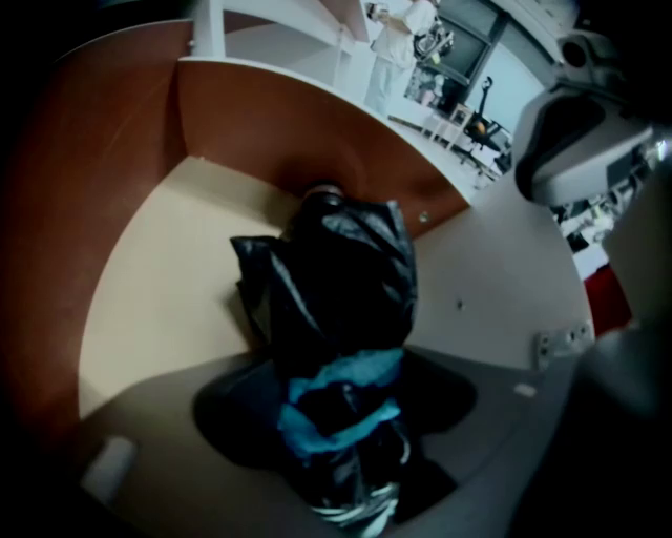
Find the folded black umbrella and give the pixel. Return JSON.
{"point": [336, 284]}
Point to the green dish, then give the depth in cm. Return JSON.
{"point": null, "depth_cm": null}
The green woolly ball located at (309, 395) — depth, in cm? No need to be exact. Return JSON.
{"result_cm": null}
